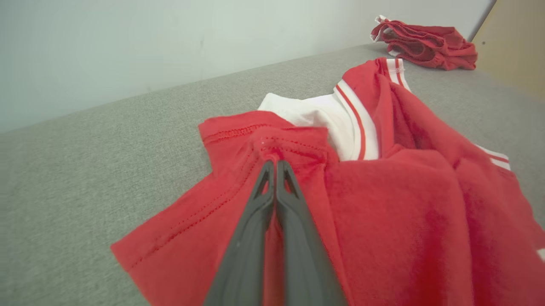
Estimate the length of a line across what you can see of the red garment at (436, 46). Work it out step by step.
Real span ≈ 18.4 cm
Opposite edges: (370, 35), (477, 53)
Apparent span = √((477 − 370)² + (53 − 35)²) = 109 px
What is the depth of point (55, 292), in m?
0.10
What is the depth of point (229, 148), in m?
0.16
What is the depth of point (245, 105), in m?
0.22
